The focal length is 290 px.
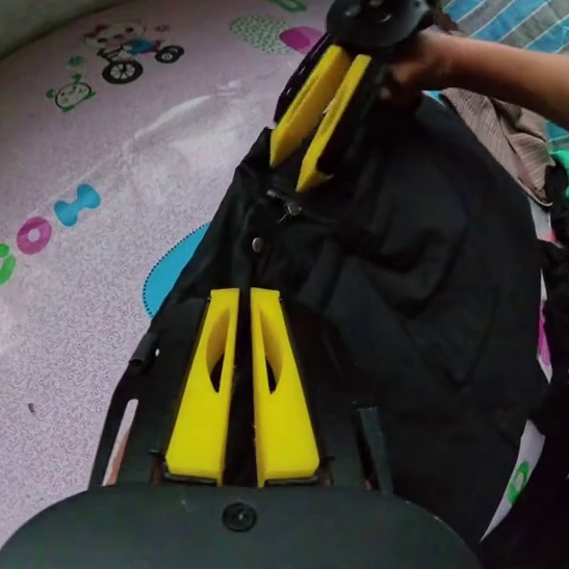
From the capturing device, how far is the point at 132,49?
0.24 meters

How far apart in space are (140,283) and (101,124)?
0.514 ft

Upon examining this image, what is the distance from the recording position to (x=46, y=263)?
167 millimetres

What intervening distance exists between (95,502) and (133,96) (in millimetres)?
309

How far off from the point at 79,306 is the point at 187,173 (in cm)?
13.7

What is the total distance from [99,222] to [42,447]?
0.575 ft

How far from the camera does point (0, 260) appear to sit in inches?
5.99

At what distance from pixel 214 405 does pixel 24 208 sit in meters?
0.23

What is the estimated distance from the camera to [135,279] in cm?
19.1

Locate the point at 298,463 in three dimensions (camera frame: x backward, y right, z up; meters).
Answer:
(-0.062, 0.005, -0.042)

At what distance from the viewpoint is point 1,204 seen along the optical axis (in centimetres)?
15.9

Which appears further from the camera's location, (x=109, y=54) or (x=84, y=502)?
(x=109, y=54)

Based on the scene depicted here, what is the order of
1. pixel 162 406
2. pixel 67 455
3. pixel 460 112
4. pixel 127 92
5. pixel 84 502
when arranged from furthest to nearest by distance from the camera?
pixel 460 112 > pixel 127 92 > pixel 67 455 > pixel 162 406 > pixel 84 502

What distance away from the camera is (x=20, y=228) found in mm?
163

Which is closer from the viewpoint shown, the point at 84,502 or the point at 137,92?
the point at 84,502

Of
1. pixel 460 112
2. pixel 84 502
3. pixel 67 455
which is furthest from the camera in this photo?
pixel 460 112

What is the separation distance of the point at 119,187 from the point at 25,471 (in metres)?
0.23

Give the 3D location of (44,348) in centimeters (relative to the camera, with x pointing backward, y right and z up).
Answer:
(-15.5, -16.5, -4.5)

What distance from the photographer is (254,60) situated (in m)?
0.29

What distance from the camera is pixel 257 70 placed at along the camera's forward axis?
284 millimetres

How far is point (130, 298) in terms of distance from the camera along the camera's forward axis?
0.19 meters

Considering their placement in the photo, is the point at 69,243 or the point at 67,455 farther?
the point at 69,243

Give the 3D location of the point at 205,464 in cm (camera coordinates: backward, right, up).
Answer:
(-5.8, -1.7, -4.1)
